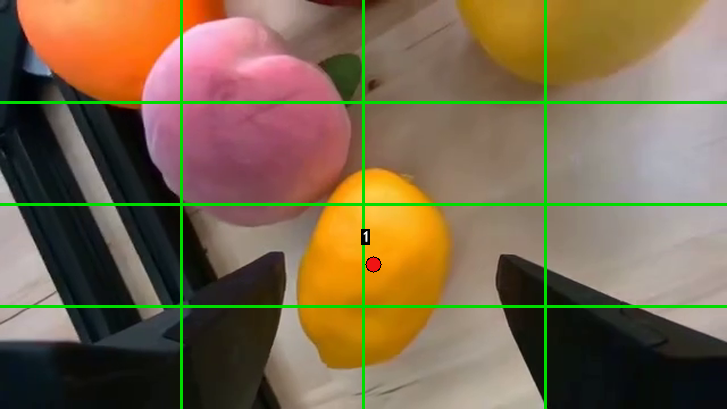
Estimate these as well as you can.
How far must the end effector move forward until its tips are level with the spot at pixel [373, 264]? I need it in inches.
0.7 inches
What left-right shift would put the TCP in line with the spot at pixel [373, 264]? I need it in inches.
Left: 0.3 inches
